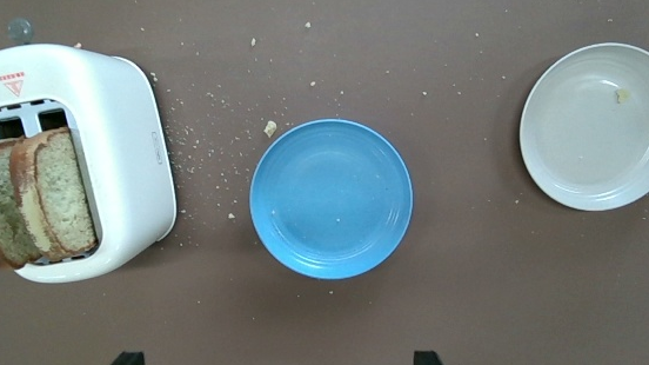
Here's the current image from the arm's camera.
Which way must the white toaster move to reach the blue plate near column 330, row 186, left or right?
right
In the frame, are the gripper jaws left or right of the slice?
right
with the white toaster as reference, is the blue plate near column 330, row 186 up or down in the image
down
